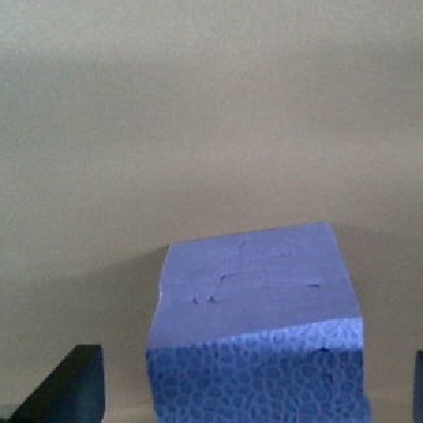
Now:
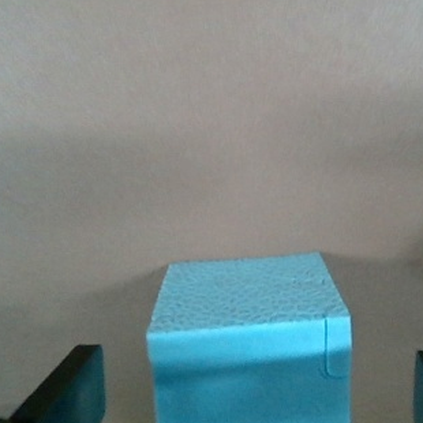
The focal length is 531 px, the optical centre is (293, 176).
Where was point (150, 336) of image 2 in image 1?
moved
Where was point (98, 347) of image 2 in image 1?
on the gripper
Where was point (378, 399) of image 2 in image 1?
out of view
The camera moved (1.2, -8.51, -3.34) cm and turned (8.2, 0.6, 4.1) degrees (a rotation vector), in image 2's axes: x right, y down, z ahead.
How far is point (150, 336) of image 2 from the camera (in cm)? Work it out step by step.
Same point in image 1: it moved, so can't triangulate
Estimated depth ≈ 13.9 cm
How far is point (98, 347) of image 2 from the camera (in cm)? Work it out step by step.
Same point in image 1: it moves with the camera, so can't triangulate
Estimated depth ≈ 14.6 cm
